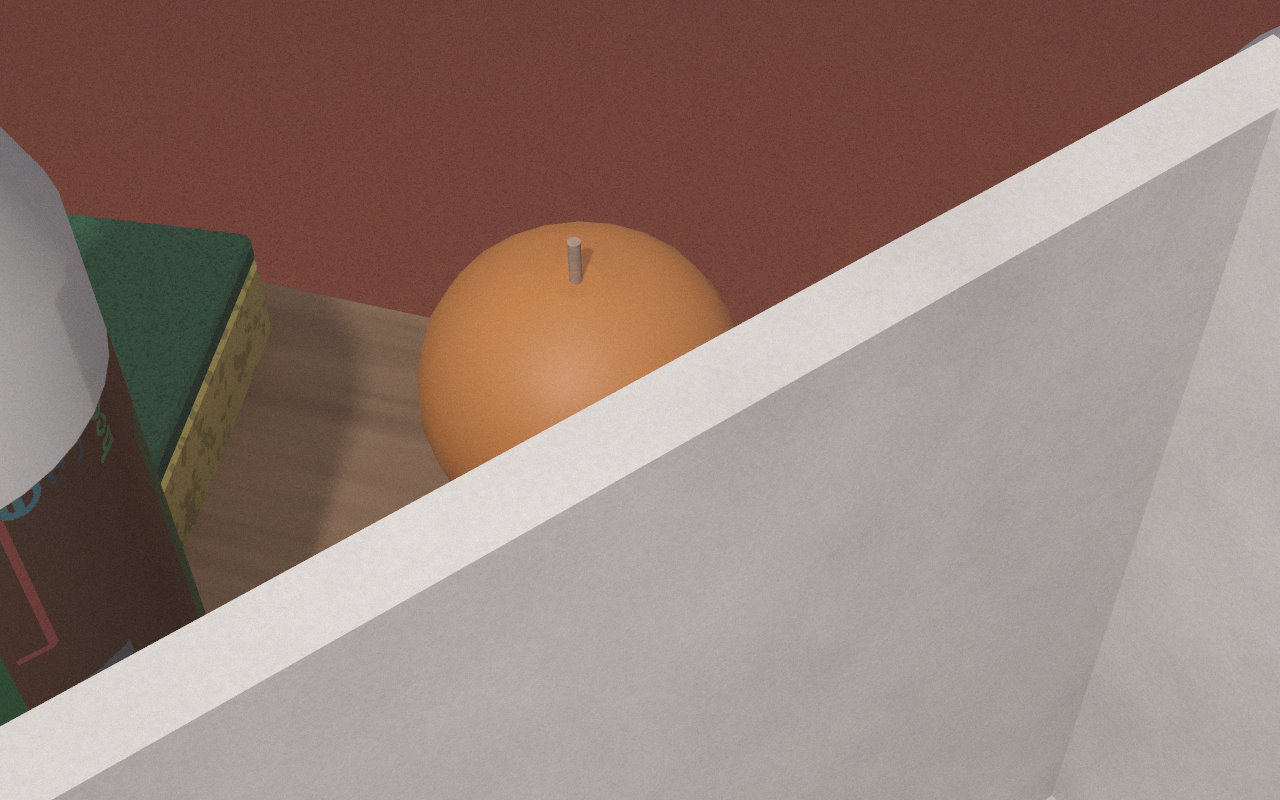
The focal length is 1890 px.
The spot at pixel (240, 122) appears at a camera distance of 60.5 inches.
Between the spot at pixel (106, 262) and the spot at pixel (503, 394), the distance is 4.2 inches.
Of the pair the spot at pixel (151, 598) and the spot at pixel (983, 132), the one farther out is the spot at pixel (983, 132).
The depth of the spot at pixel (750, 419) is 7.6 inches.
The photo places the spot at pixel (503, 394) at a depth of 13.6 inches.
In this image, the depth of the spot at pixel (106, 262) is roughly 15.7 inches.
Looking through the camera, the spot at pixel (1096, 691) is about 12.4 inches away.
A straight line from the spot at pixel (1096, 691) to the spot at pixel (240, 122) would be 51.8 inches long.
